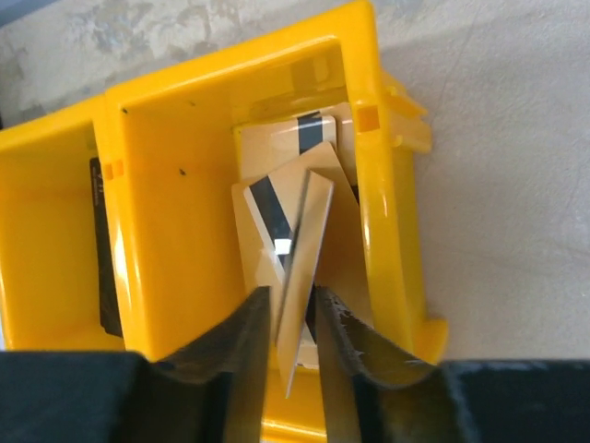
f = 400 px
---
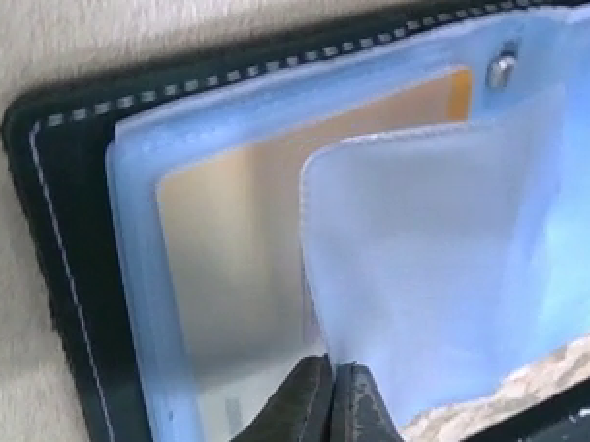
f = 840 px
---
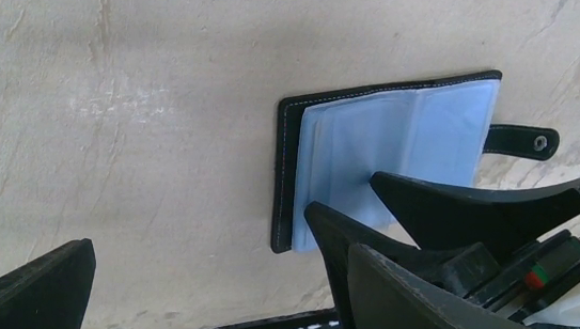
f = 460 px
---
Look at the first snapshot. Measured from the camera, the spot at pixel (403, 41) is 18 cm away.
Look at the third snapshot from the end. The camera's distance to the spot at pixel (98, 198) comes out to 26 cm.
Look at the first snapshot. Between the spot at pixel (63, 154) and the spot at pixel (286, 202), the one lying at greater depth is the spot at pixel (63, 154).
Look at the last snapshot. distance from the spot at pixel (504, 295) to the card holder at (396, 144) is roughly 14 cm
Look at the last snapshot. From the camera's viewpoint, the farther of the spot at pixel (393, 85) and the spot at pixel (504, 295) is the spot at pixel (393, 85).
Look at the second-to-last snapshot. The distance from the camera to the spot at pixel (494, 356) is 18 cm.
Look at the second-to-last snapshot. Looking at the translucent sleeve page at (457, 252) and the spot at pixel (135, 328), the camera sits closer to the spot at pixel (135, 328).
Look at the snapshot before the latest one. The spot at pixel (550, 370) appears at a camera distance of 23 cm.
